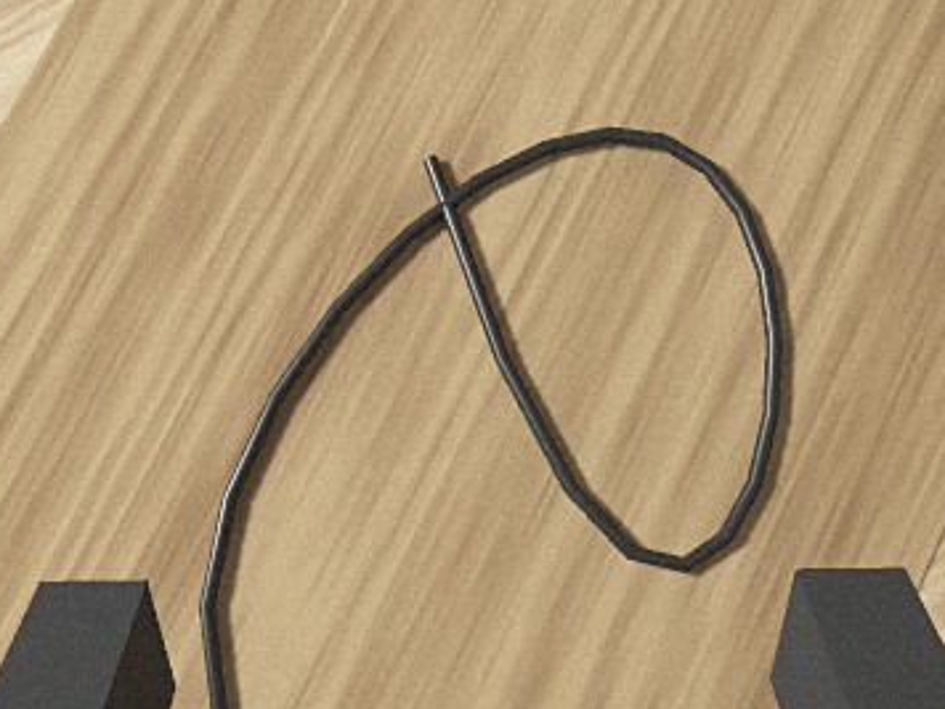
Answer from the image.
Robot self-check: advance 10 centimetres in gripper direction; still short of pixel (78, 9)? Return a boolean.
true
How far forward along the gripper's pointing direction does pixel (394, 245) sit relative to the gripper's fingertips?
11.7 centimetres
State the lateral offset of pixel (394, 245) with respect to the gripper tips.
1.6 centimetres left
